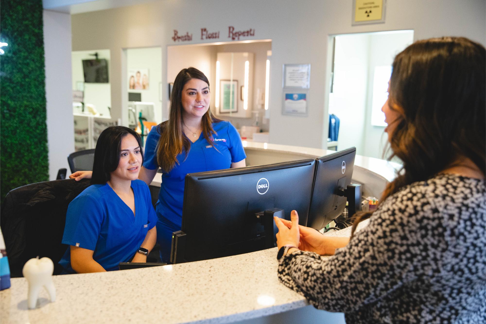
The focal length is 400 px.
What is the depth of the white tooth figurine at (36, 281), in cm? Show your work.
Edge pixels: (27, 261), (34, 308)
Actual size ≈ 10.2 cm
Size in pixels = √((34 - 27)² + (308 - 261)²) = 48 px
Depth = focal length × actual size / size in pixels = 400 × 10.2 / 48 = 85.0 cm
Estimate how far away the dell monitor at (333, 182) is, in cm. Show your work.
Edge pixels: (334, 152), (324, 226)
Actual size ≈ 32.0 cm
Size in pixels = √((334 - 324)² + (226 - 152)²) = 75 px
Depth = focal length × actual size / size in pixels = 400 × 32.0 / 75 = 170.7 cm
